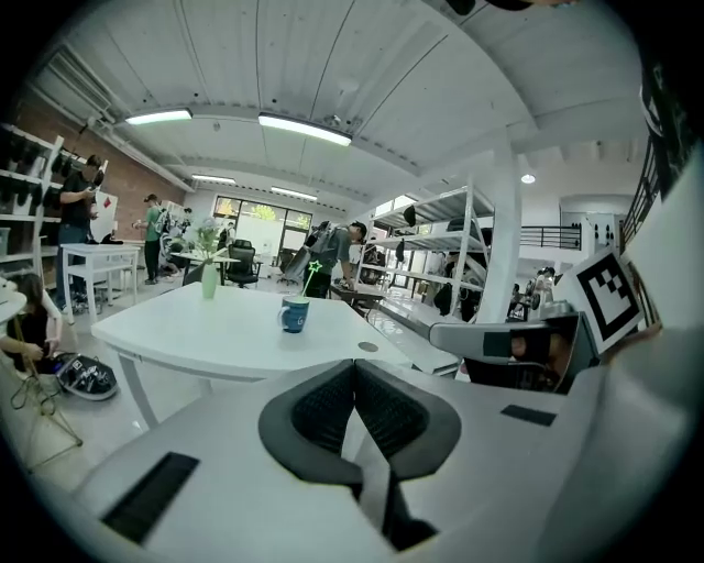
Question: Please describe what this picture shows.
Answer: The picture is a fisheye view of a bright indoor workspace in which a gripper faces a white table holding several objects, with people and shelving in the background.

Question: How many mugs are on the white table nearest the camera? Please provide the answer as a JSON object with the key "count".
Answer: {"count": 1}

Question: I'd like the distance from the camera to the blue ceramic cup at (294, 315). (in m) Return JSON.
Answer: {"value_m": 0.47}

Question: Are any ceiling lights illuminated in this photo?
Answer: Yes, several ceiling lights are illuminated.

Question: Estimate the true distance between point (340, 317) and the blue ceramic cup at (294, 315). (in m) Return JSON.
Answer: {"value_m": 0.32}

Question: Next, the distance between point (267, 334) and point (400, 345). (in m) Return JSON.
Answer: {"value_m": 2.26}

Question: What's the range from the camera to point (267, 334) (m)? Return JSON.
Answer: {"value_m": 0.46}

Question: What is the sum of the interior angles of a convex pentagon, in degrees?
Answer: 540 degrees

